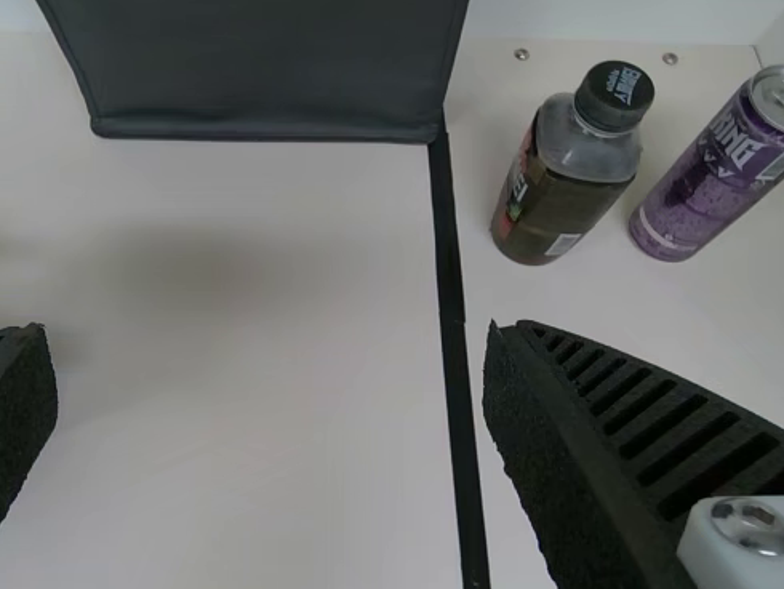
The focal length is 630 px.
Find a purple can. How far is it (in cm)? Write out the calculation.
Position in the image: (730, 164)
Edge pixels: (703, 131), (761, 197)
Size in pixels = √((761 - 703)² + (197 - 131)²) = 88 px
Actual size ≈ 5.7 cm
Depth = focal length × actual size / size in pixels = 630 × 5.7 / 88 = 40.8 cm
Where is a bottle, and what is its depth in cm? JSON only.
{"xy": [565, 173], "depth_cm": 38.9}
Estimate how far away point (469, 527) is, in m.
0.41
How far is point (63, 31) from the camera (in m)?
0.45
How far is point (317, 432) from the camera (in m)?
0.44
